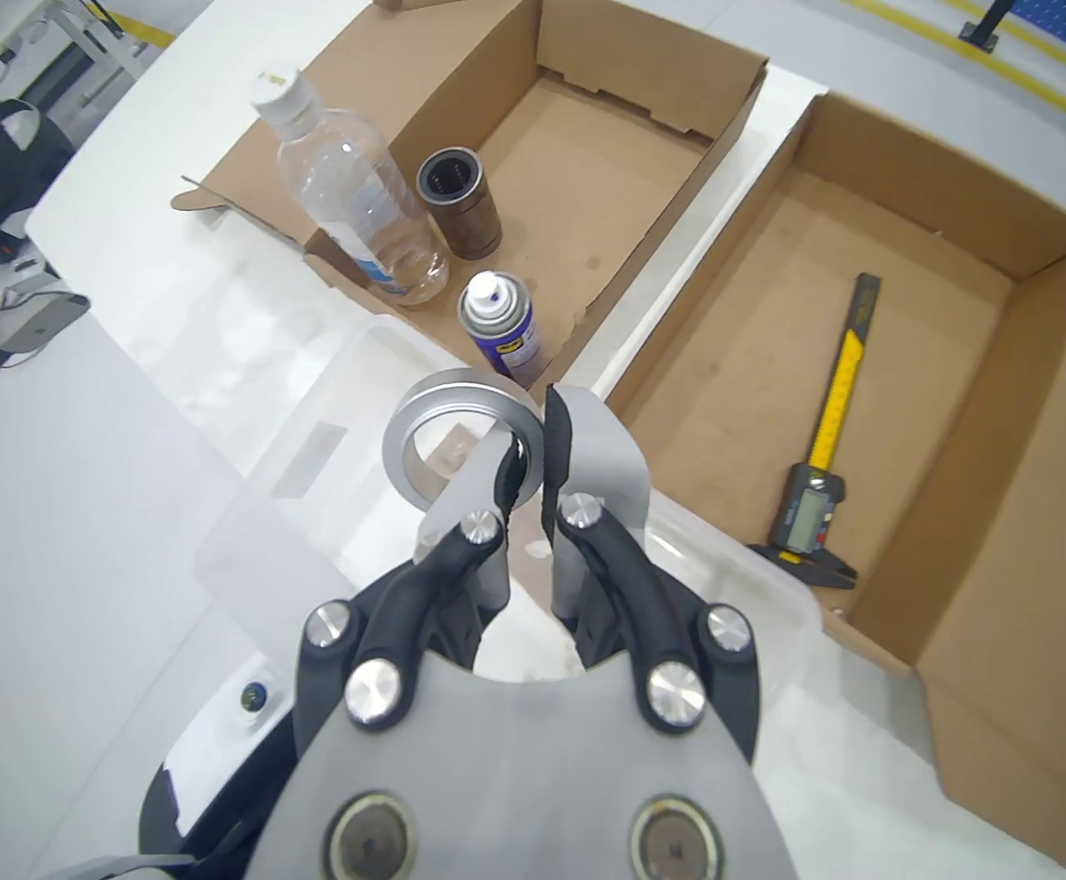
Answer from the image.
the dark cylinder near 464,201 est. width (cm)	4.8
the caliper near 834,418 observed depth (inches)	10.8
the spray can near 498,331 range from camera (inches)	9.1
